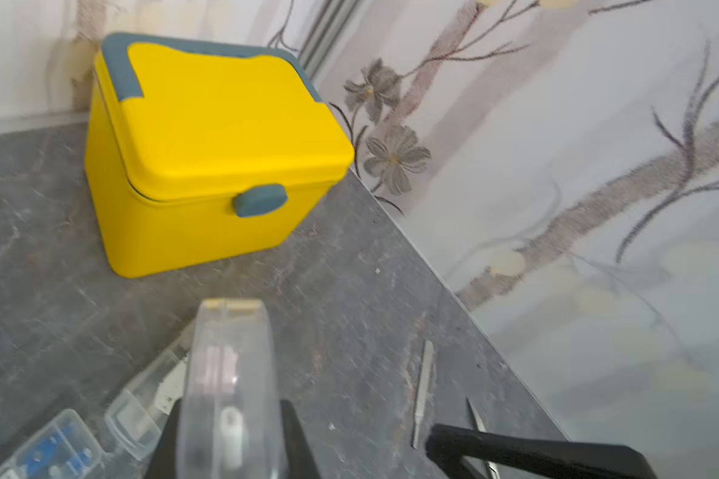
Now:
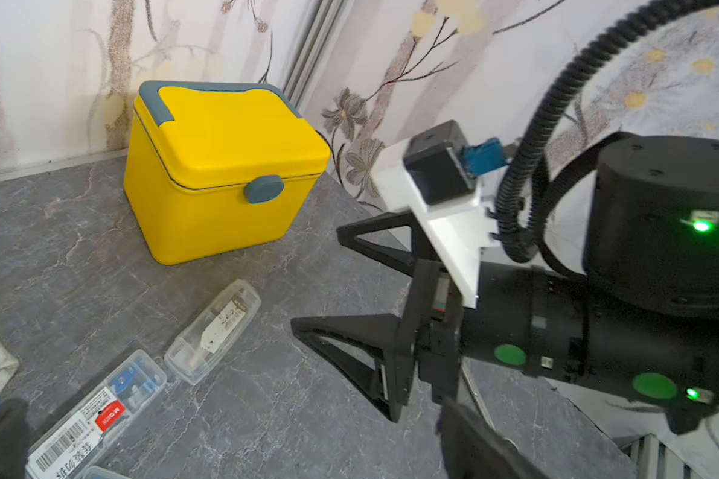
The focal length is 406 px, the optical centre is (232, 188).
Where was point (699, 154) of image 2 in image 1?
moved
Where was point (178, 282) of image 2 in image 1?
[140, 303]
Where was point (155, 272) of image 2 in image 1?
[111, 287]
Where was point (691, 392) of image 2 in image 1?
moved
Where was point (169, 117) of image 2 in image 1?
[137, 90]
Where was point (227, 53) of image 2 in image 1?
[235, 0]
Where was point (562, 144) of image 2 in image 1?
[653, 172]
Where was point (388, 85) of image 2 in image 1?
[433, 63]
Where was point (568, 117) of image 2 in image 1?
[671, 138]
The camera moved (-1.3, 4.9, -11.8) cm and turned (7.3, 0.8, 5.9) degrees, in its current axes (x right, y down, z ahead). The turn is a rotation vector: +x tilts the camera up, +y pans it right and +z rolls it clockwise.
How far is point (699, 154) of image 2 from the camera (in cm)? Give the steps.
Match in image 1: it moved, so can't triangulate
Estimated depth ~ 17.3 cm
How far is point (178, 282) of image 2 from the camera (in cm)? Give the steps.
Match in image 1: (140, 303)
Lens distortion: small
Corrected for the turn = (140, 303) rotated by (-7.3, -0.8, -5.9) degrees = (145, 372)
Disparity in y = 372 - 282 = 90 px
Pixels from centre = 372 - 188 = 184 px
Depth = (focal length * move down - pixels from centre * move ahead) / disparity = (406 * 4.9 - 184 * (-11.8)) / 90 = (1989.4 - (-2171.2)) / 90 = 4160.6 / 90 = 46.2 cm
